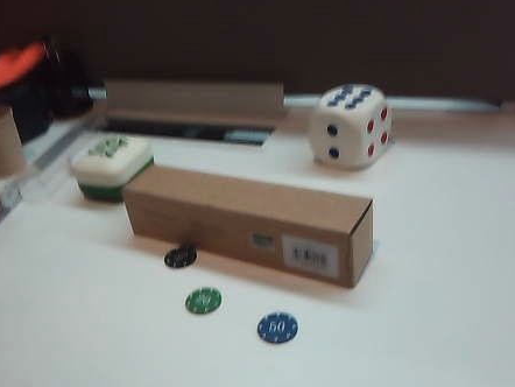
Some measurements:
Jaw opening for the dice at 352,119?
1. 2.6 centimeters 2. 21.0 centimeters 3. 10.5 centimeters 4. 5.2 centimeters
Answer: 3
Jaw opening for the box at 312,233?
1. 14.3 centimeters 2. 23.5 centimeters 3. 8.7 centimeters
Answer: 3
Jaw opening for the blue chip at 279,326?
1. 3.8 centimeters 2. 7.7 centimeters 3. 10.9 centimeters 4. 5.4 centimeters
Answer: 1
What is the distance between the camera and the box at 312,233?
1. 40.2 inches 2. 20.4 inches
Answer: 2
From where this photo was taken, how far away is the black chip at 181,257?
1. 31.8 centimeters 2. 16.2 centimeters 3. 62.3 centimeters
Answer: 3
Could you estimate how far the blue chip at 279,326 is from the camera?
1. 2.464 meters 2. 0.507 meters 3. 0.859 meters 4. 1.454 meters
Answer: 2
